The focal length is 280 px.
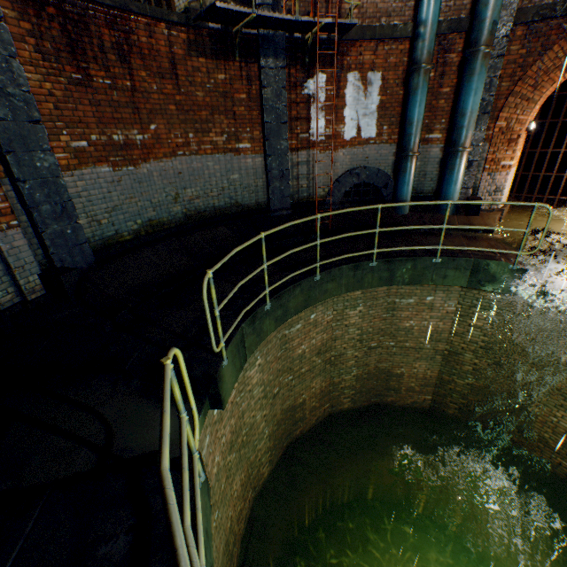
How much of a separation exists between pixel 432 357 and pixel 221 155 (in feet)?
25.7

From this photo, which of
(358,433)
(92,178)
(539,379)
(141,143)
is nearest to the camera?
(92,178)

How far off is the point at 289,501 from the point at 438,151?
11.7m

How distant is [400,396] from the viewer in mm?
8672

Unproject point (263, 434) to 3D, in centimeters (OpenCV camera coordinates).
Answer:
(-45, 343, 643)

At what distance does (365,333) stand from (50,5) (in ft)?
28.3

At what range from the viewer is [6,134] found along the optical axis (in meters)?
3.95

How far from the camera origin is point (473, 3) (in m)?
6.82

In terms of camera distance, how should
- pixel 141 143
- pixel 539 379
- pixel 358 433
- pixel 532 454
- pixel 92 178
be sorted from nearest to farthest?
1. pixel 92 178
2. pixel 141 143
3. pixel 539 379
4. pixel 532 454
5. pixel 358 433

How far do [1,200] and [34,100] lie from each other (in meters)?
1.58

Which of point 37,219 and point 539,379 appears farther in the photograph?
point 539,379

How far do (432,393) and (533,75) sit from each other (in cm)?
861

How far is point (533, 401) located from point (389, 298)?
4163 mm

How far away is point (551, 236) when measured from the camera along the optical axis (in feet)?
25.3

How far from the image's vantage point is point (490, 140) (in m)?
7.80

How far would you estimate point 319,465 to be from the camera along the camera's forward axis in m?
9.49

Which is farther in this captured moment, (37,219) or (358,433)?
(358,433)

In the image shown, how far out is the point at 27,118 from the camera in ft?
13.6

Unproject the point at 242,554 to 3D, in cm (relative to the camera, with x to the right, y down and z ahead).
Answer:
(-89, 585, 613)

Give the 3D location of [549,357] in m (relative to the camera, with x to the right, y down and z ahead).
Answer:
(5.91, 1.64, 6.29)

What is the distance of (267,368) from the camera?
5.97 meters

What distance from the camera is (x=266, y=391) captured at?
20.0ft

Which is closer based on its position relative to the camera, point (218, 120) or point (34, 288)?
point (34, 288)
